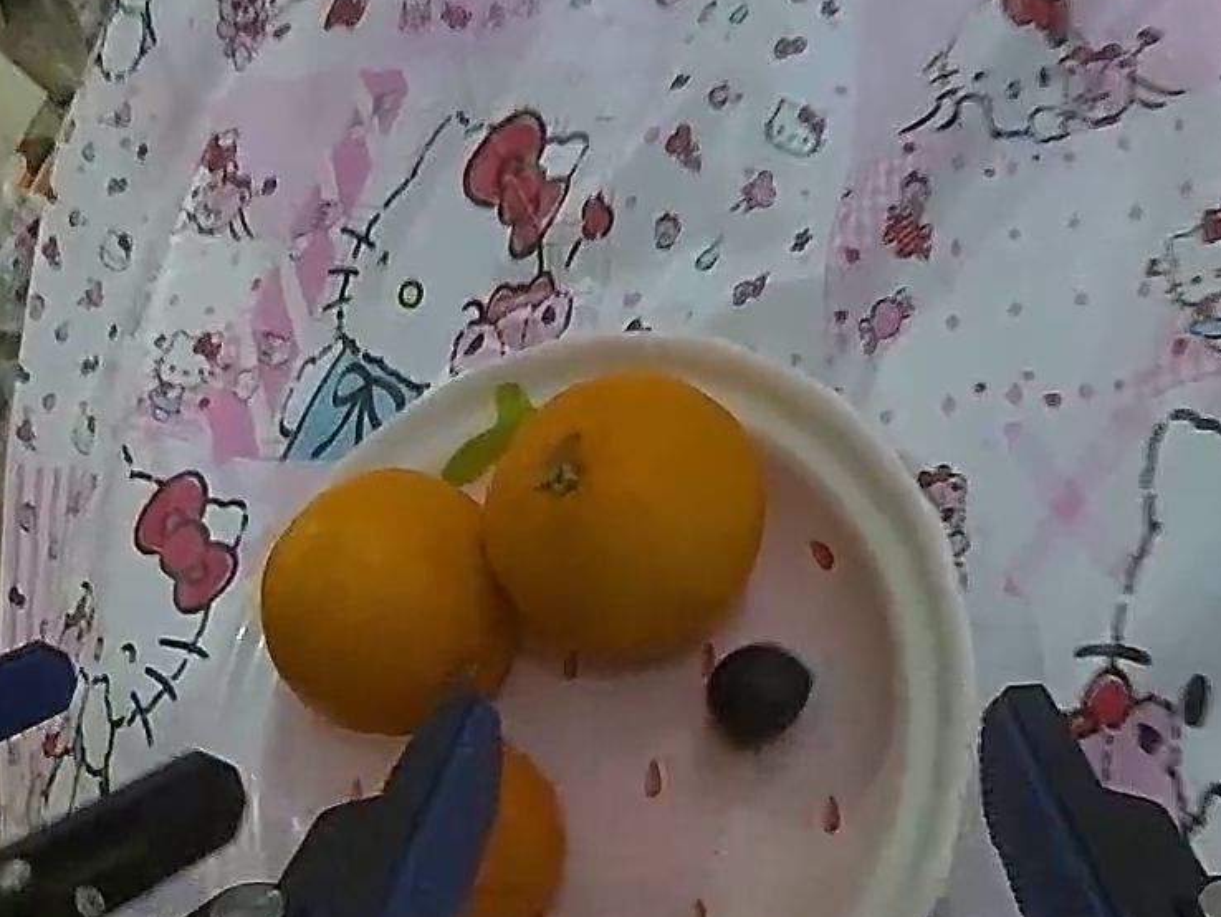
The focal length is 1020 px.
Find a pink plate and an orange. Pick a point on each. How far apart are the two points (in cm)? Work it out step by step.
Pink plate: at (740, 907), depth ≈ 19.8 cm
Orange: at (629, 489), depth ≈ 20.1 cm
Offset across the image ≈ 9.0 cm
Depth offset = 20.1 - 19.8 = 0.3 cm
Total distance = √(offset across the image² + depth offset²) = √(9.0² + 0.3²) = 9.0 cm
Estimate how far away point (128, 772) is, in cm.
24.8
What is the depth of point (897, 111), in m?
0.262
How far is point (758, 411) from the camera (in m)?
0.230
